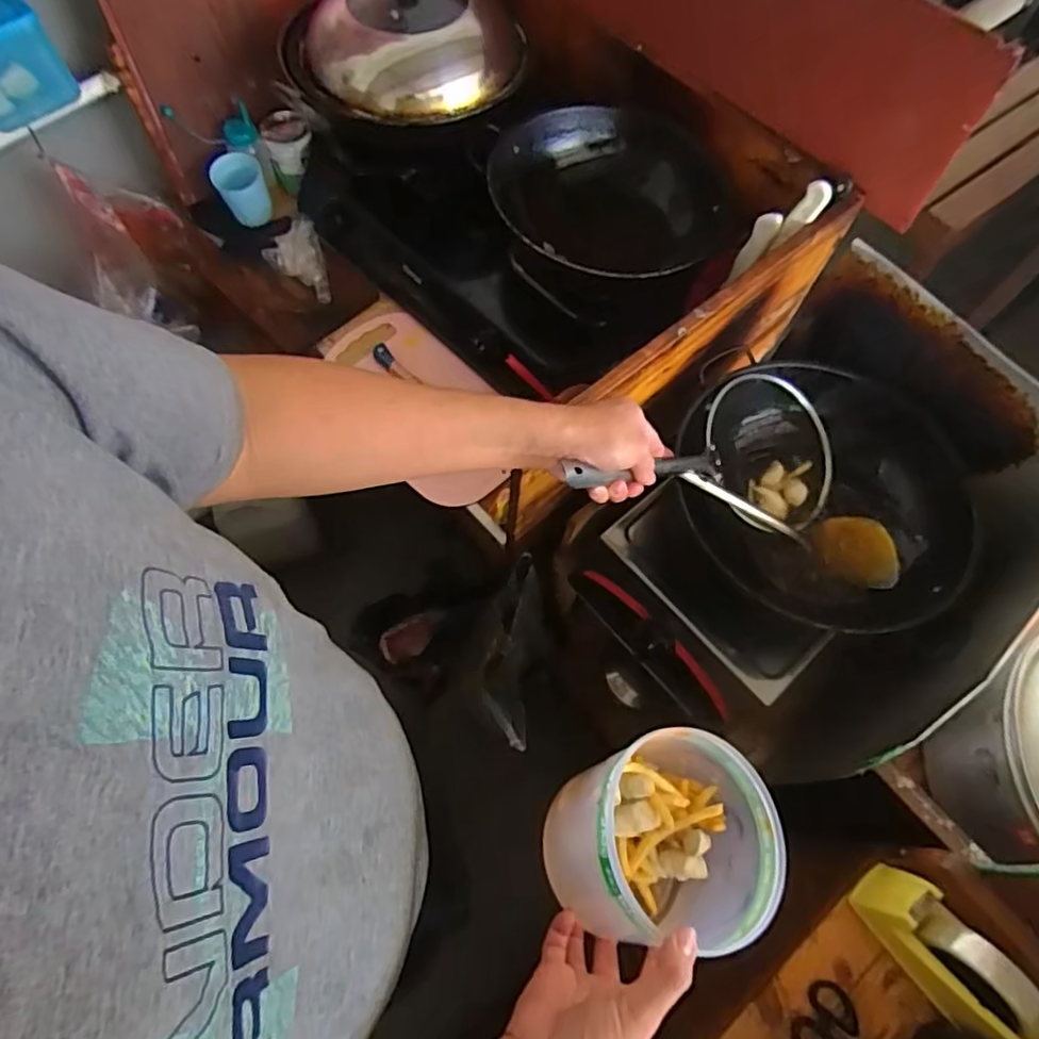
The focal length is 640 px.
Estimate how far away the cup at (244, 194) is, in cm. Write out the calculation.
Opposite edges: (224, 153), (261, 226)
Physical size ≈ 13.2 cm
Size in pixels = √((261 − 224)² + (226 − 153)²) = 82 px
Depth = focal length × physical size ÷ size in pixels = 640 × 13.2 ÷ 82 = 103.0 cm
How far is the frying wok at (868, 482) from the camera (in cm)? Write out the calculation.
Opposite edges: (680, 497), (971, 499)
Physical size ≈ 34.5 cm
Size in pixels = √((971 − 680)² + (499 − 497)²) = 291 px
Depth = focal length × physical size ÷ size in pixels = 640 × 34.5 ÷ 291 = 75.9 cm
